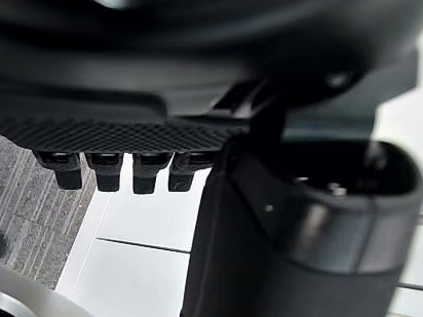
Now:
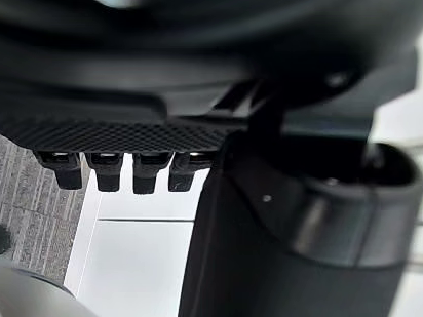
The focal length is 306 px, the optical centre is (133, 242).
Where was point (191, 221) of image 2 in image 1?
[189, 252]
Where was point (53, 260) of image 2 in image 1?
[46, 271]
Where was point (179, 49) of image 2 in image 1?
on the gripper
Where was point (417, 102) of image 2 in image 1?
hidden
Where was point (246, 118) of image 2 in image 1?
on the gripper
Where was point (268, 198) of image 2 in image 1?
on the gripper
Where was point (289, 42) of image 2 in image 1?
on the gripper
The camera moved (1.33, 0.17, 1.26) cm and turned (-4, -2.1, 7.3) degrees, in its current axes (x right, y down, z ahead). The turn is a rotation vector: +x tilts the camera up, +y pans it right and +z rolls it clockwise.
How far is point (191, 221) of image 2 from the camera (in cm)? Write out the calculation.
In image 1: (189, 252)
Lens distortion: small
With the camera's turn undone = (189, 252) rotated by (4, 2.1, -7.3) degrees = (200, 223)
Disparity in x = 200 - 191 = 9 px, too small to triangulate
Estimated depth ~ 33.3 cm
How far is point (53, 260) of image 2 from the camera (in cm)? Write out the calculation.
In image 1: (46, 271)
Lens distortion: small
With the camera's turn undone = (46, 271) rotated by (4, 2.1, -7.3) degrees = (61, 259)
Disparity in x = 61 - 53 = 8 px, too small to triangulate
Estimated depth ~ 65.0 cm
